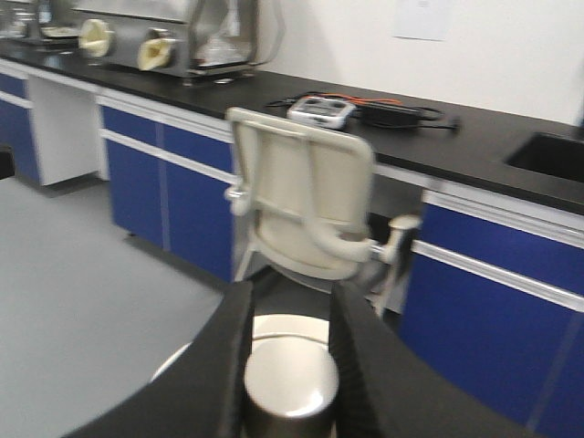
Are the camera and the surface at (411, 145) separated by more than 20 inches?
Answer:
Yes.
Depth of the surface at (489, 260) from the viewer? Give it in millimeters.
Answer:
1072 millimeters.
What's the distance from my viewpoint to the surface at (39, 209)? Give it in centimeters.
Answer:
241 centimeters.
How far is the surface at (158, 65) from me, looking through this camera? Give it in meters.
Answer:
1.77 meters.
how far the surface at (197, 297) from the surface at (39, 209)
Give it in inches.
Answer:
46 inches.
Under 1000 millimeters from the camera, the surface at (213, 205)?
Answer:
No.
